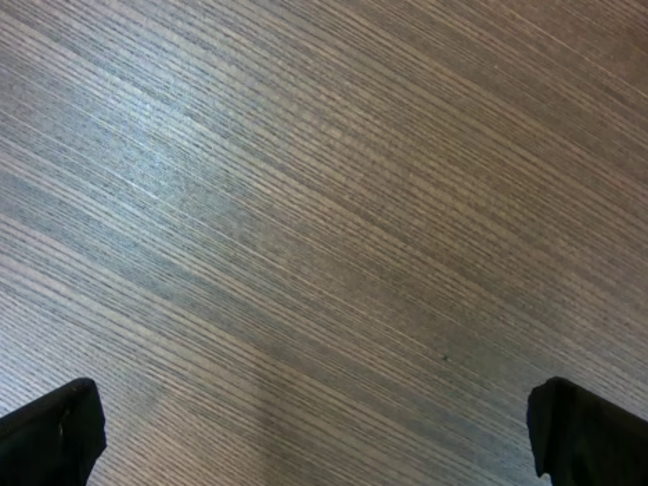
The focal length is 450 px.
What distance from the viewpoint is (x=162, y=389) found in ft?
0.617

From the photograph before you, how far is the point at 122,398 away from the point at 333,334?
0.302ft

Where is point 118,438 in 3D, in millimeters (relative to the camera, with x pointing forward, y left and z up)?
(187, 86, -82)

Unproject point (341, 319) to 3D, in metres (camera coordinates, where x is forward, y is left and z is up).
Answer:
(0.191, -0.007, -0.032)

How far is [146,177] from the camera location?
0.617 ft

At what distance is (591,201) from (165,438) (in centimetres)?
21.0

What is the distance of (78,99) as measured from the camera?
0.187 metres

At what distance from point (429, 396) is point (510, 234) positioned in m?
0.078

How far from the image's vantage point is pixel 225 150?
189 mm

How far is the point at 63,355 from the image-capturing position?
0.186 m

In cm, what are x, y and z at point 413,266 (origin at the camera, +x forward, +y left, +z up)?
(19.3, -3.8, -1.0)

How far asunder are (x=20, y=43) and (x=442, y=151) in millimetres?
183

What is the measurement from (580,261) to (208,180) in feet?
0.540

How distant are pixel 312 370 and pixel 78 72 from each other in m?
0.159

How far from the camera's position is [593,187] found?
195mm

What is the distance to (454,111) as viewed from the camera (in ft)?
0.634

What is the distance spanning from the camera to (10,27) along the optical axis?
7.33 inches

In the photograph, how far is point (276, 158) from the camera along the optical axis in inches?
7.49
